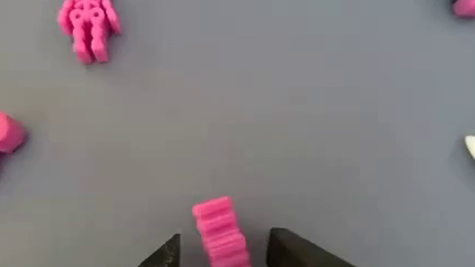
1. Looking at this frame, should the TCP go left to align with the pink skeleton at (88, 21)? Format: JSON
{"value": true}
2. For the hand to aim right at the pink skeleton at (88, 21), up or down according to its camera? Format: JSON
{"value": "up"}
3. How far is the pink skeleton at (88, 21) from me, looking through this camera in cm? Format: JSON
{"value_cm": 11.5}
